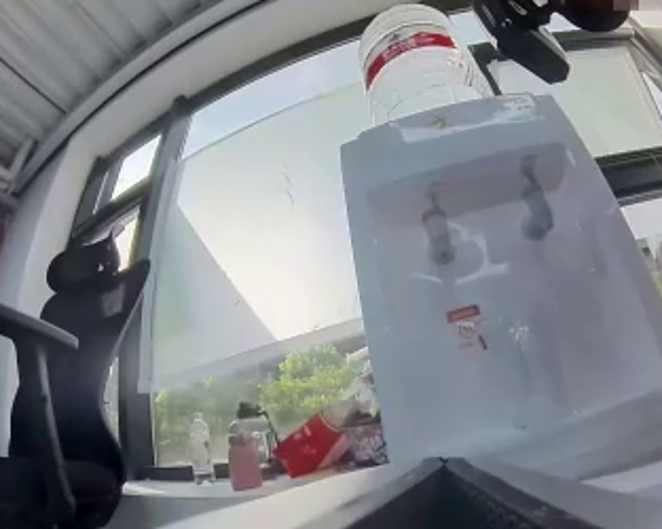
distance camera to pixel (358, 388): 715 mm
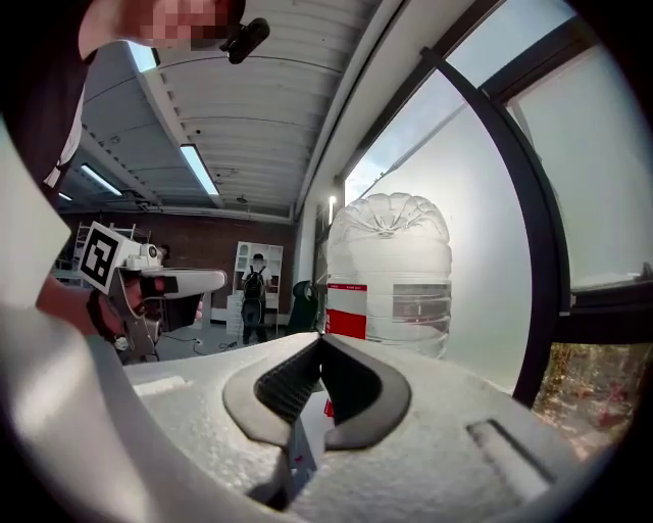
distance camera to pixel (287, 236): 3553 mm
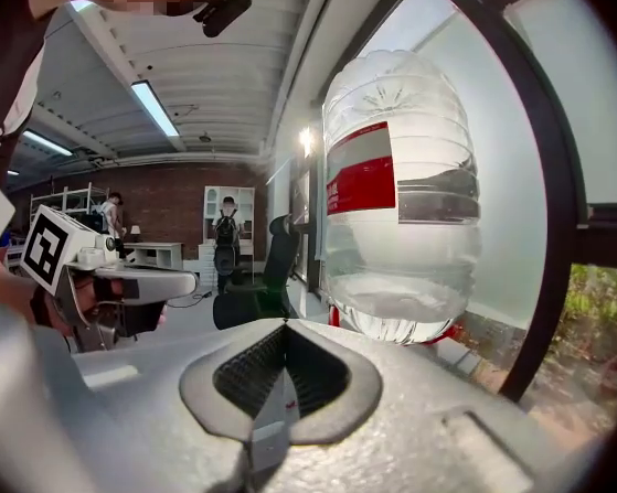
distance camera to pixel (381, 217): 174 mm
